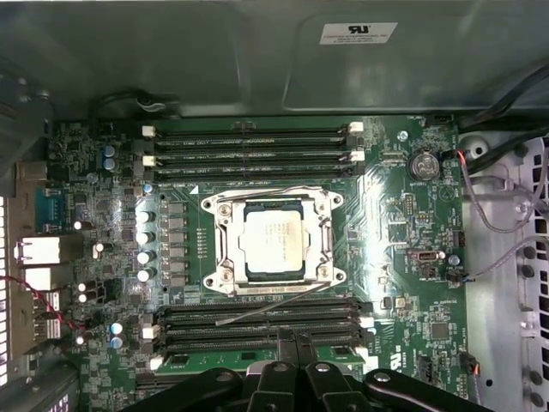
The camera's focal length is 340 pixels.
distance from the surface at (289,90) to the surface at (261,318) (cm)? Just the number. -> 16
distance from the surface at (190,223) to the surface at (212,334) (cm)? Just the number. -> 8
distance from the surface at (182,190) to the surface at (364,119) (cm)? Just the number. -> 14
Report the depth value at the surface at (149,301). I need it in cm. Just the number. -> 24
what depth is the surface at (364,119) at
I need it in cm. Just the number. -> 25
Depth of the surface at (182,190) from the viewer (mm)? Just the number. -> 245
